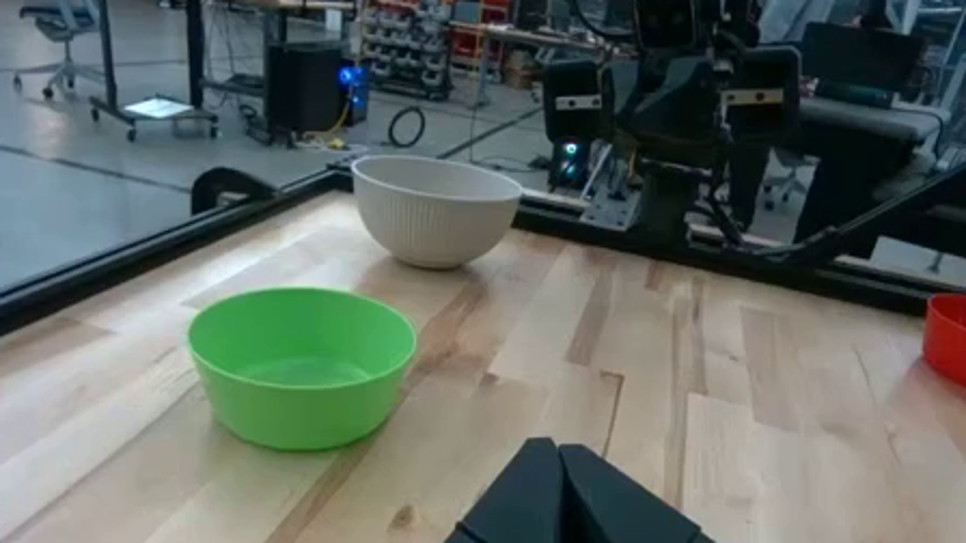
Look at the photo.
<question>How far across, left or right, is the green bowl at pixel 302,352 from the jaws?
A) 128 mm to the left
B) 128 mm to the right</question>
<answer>A)</answer>
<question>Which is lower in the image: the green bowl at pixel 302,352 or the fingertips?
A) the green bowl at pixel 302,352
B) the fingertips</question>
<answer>B)</answer>
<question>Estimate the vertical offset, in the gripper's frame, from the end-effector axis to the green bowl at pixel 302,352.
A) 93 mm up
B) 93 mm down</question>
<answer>B)</answer>
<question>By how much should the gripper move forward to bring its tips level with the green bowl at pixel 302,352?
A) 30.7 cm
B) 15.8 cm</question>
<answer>A)</answer>
